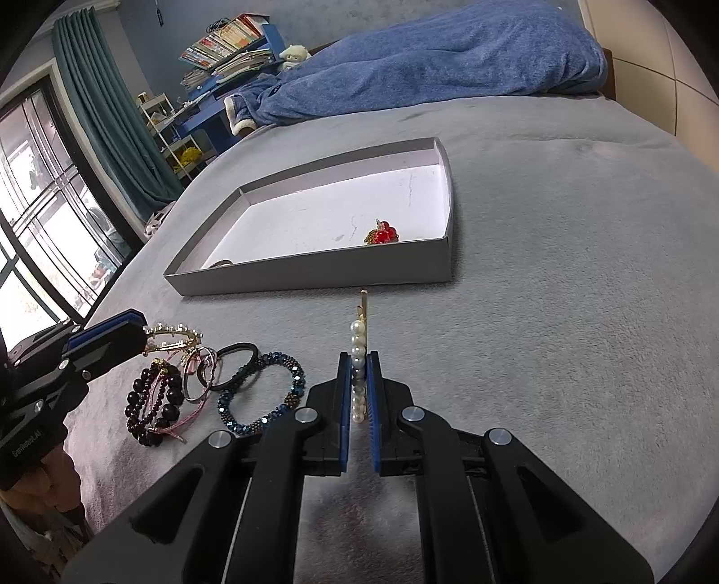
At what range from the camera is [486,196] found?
0.23 metres

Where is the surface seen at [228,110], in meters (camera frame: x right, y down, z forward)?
(-0.501, -0.723, 0.822)

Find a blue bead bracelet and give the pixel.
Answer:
(265, 391)

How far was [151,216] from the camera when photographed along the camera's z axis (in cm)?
153.9

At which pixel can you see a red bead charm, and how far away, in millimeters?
(382,235), 200 millimeters

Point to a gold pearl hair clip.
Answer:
(173,337)

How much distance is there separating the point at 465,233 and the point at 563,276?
8.5cm

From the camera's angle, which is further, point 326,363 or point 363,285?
point 363,285

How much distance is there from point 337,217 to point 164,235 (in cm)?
44.7

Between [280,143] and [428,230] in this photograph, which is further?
[280,143]

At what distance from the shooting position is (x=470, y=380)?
12.8 centimetres

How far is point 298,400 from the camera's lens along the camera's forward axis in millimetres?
150

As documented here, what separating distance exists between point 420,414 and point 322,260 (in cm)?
12.8

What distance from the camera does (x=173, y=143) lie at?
5.264 ft

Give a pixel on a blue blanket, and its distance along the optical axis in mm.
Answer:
[427, 63], 615 mm

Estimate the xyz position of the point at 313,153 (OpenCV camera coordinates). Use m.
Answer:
(-0.086, -0.281, 0.494)

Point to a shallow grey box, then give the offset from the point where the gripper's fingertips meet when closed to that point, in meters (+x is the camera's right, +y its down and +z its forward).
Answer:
[315, 270], offset (-0.030, -0.054, 0.063)

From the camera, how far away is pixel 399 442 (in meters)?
0.07

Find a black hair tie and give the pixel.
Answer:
[236,364]

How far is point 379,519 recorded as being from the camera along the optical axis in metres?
0.09

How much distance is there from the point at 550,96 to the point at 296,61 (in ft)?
4.54

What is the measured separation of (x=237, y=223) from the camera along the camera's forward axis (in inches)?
14.10

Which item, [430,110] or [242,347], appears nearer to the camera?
[242,347]
